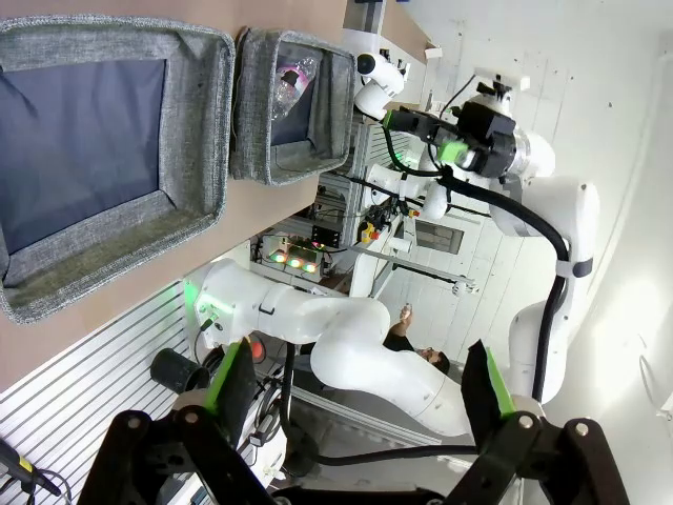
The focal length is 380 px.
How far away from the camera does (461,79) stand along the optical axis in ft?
9.116

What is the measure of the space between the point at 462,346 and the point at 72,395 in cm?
372.1

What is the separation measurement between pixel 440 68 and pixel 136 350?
3014mm

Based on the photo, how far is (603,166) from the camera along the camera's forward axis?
2.604 meters

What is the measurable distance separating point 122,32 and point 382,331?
2.124ft

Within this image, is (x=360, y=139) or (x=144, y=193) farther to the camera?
(x=360, y=139)

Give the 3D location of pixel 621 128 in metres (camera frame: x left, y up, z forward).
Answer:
(-2.306, 1.062, 2.411)

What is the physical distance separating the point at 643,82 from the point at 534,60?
38.89 inches

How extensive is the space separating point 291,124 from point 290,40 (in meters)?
0.211

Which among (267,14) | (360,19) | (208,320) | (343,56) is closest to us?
(267,14)

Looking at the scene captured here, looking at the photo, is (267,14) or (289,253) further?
(289,253)

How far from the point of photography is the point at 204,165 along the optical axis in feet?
1.367

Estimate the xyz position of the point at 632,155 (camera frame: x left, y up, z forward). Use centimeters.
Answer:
(-242.7, 85.8, 244.7)

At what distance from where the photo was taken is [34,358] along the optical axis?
0.293 m

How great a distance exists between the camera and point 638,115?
7.530 feet

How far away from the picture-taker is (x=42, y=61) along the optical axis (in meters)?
0.215

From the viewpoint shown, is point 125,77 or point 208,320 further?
point 208,320

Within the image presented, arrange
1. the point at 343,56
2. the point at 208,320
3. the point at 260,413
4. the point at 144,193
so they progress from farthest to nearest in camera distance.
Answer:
the point at 260,413, the point at 208,320, the point at 343,56, the point at 144,193

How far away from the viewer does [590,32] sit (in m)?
2.203

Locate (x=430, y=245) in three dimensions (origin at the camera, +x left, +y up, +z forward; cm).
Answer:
(-66.4, 9.3, 279.2)

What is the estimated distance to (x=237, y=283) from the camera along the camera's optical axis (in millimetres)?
794

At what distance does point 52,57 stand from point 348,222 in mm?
1609

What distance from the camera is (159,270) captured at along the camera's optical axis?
0.464m
